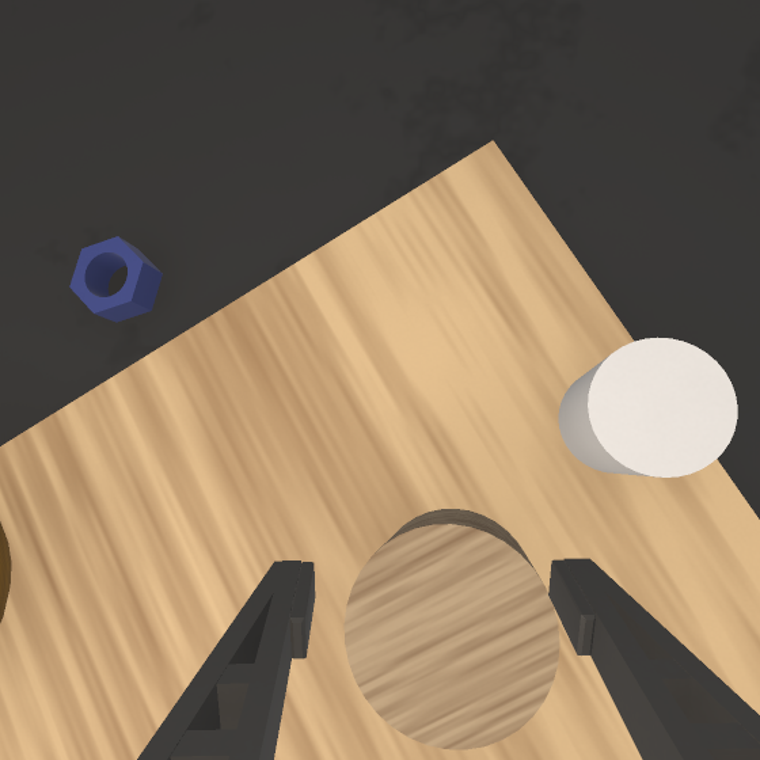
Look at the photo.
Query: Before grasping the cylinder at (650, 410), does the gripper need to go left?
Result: No.
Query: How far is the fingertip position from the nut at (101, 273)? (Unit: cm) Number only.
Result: 13
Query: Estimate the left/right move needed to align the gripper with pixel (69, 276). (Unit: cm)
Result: 10 to the left
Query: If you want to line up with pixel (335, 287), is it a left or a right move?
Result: left
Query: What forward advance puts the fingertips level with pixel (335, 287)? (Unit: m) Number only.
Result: 0.07
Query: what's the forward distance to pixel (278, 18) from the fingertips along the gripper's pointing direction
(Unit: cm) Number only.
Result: 11
